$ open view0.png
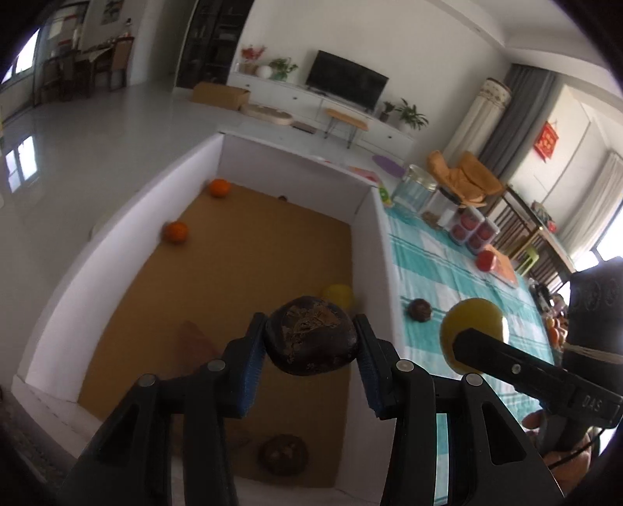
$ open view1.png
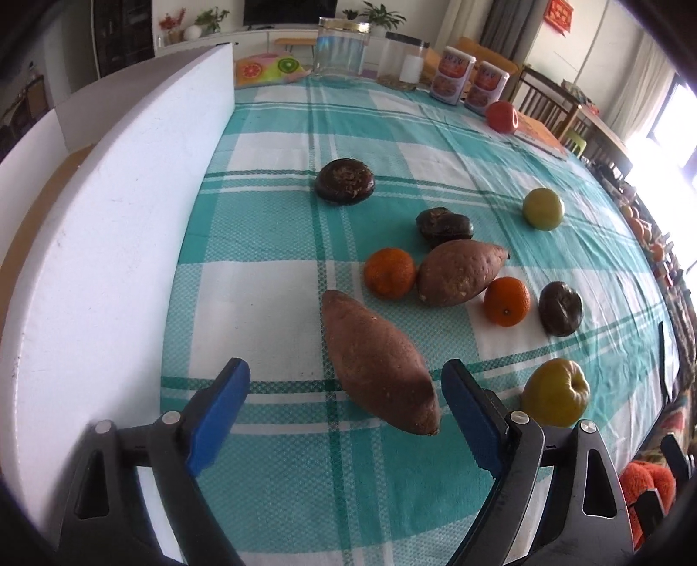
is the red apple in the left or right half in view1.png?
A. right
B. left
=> A.
